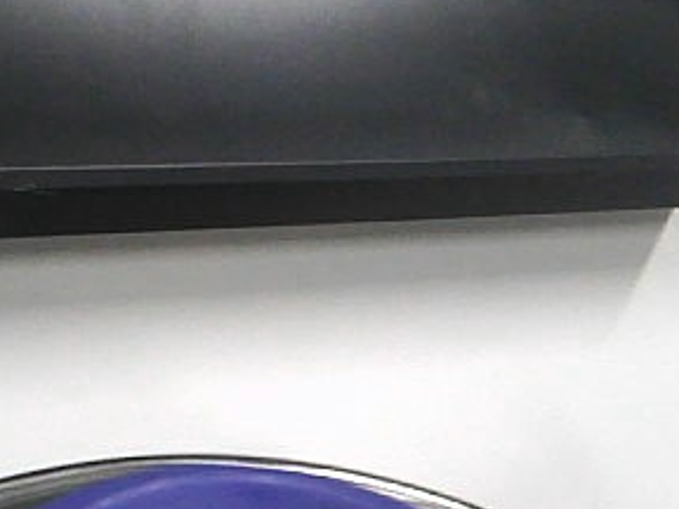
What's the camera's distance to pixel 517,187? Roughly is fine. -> 42 cm
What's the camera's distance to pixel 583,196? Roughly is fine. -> 44 cm
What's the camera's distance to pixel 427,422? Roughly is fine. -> 51 cm
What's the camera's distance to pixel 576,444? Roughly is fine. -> 56 cm
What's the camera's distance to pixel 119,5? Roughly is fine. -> 37 cm
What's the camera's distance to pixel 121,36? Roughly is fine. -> 37 cm
